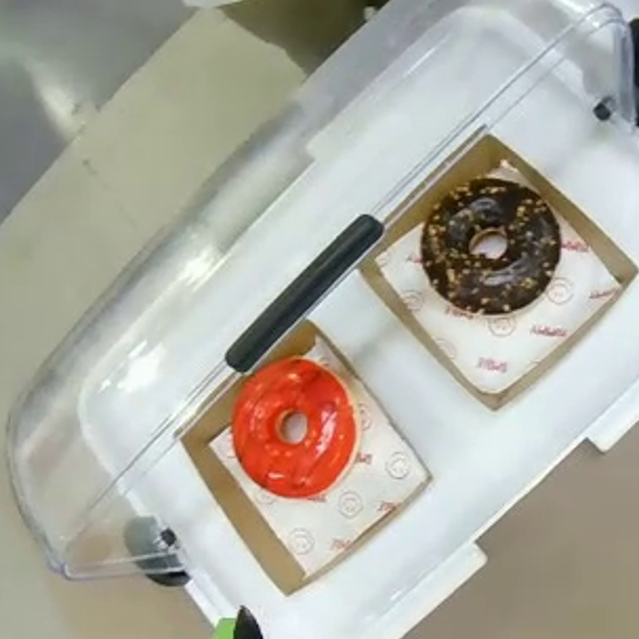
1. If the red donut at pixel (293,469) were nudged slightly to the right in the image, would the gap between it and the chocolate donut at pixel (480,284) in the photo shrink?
yes
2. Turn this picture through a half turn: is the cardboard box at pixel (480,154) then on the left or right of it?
left
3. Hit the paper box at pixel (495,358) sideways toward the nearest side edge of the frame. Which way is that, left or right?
right
